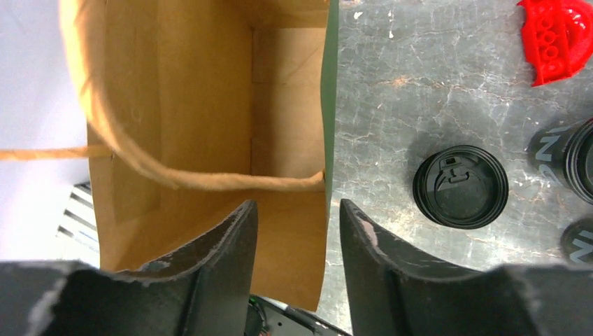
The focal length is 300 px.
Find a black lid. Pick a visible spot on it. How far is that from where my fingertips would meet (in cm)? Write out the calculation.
Where the fingertips would meet: pixel (297, 207), depth ≈ 14.9 cm
Black lid: pixel (460, 178), depth ≈ 33.8 cm
Forward = object depth − fingertip depth = 33.8 − 14.9 = 18.9 cm
Right of the fingertips ≈ 18.1 cm
Down from the fingertips ≈ -0.8 cm
Distance = √(forward² + right² + down²) = √(18.9² + 18.1² + (-0.8)²) = 26.2 cm
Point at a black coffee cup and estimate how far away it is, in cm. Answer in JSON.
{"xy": [561, 150], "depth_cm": 28.7}
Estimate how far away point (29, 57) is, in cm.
30.3
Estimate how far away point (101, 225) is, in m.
0.144
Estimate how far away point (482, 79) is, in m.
0.359
